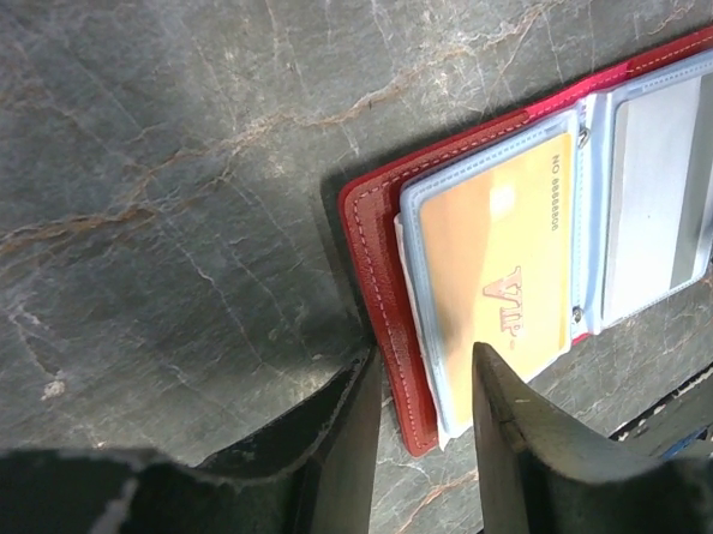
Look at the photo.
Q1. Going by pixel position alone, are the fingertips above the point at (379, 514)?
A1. yes

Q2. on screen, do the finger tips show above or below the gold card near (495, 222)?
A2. below

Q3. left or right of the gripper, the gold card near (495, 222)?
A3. right

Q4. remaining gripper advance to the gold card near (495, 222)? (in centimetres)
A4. 2.5

